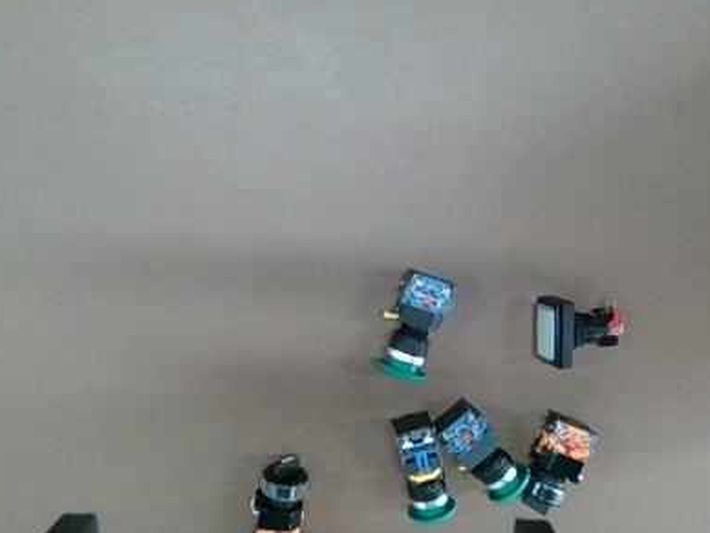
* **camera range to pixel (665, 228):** 54.8 centimeters.
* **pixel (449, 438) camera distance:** 53.4 centimeters.
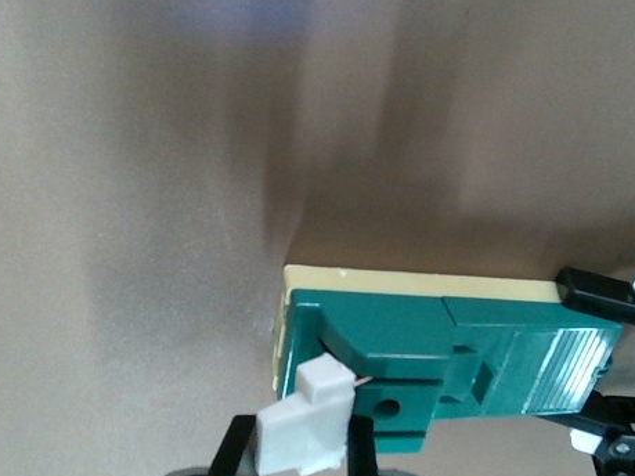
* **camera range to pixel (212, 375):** 20.4 centimeters.
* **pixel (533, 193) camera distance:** 18.2 centimeters.
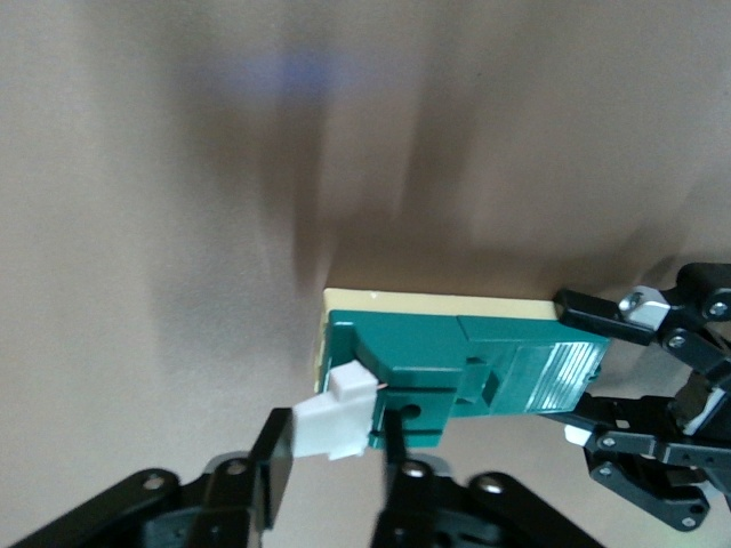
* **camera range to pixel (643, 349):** 23.0 centimeters.
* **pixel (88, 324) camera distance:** 17.0 centimeters.
